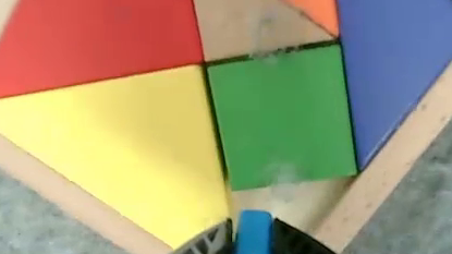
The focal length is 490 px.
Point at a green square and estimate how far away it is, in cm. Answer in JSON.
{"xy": [285, 115], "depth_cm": 13.3}
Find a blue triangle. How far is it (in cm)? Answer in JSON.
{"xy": [393, 45], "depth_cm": 12.7}
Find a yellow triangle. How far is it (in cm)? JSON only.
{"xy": [122, 147], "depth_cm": 13.9}
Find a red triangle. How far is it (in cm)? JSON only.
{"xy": [89, 0], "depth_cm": 12.9}
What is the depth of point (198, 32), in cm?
12.9
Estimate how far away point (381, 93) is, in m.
0.131
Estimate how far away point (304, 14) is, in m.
0.126
